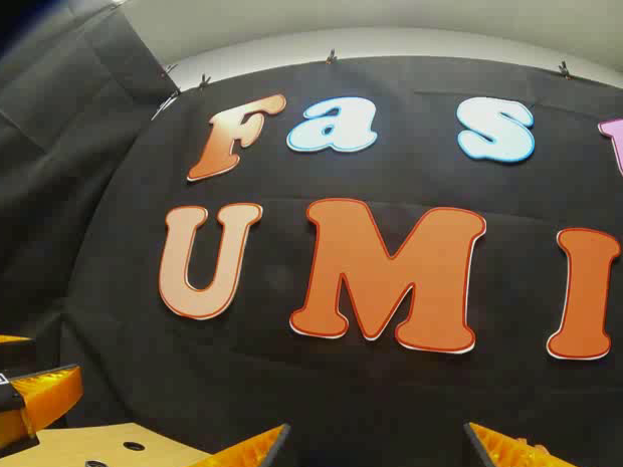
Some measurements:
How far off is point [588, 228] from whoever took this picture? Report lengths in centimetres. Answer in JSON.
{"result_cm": 48}
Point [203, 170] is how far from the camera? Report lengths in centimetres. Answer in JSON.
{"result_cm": 90}
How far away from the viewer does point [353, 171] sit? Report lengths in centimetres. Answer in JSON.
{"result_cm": 72}
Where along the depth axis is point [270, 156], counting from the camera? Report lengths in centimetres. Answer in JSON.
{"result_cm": 82}
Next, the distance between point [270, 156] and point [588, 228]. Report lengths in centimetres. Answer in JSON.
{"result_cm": 77}
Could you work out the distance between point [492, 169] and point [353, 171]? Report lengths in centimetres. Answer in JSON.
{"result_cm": 31}
